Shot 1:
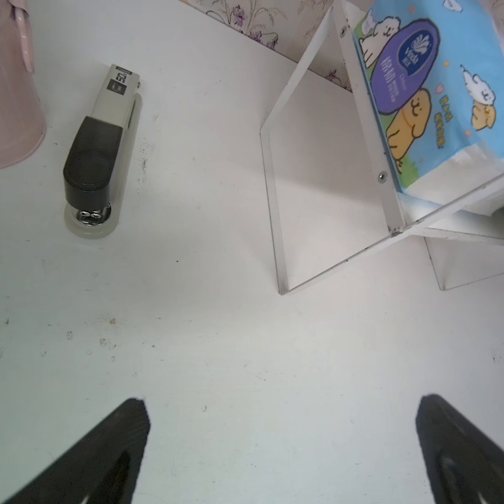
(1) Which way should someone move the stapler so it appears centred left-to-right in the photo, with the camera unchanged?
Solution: Right
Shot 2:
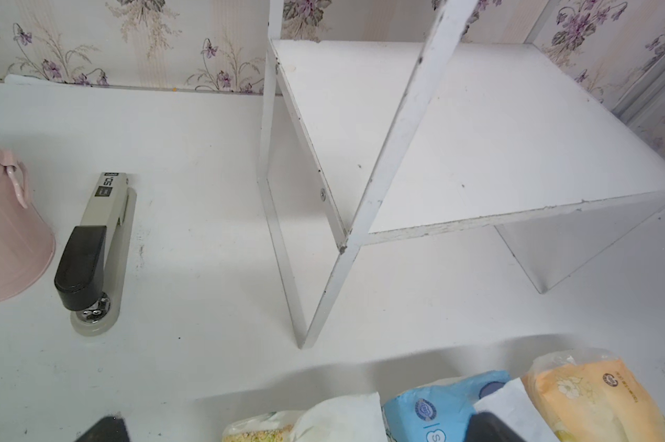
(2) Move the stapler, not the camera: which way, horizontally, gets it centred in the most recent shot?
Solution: Right
